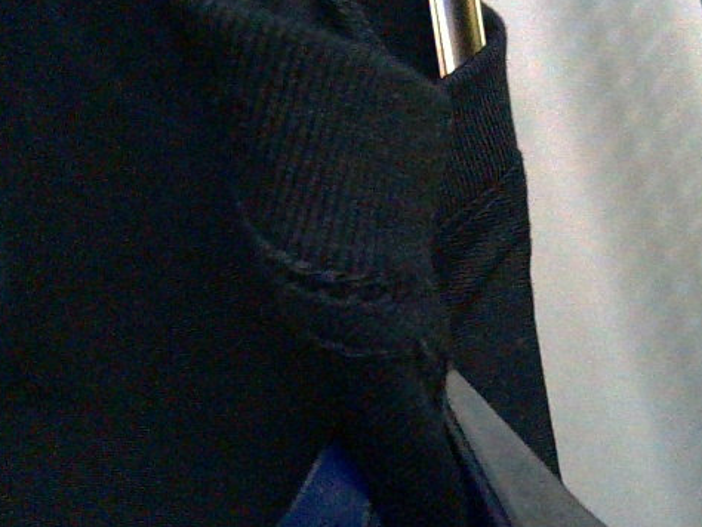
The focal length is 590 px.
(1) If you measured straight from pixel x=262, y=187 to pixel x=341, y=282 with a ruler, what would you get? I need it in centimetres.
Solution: Approximately 1.3 centimetres.
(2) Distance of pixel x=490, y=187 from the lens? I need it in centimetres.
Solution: Approximately 10.9 centimetres.
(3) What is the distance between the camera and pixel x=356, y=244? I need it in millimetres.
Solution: Approximately 65 millimetres.
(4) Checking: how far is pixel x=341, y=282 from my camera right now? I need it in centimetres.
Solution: Approximately 6.4 centimetres.
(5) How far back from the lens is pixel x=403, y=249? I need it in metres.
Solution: Approximately 0.068 metres.
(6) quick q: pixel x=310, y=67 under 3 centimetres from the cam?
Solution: No.
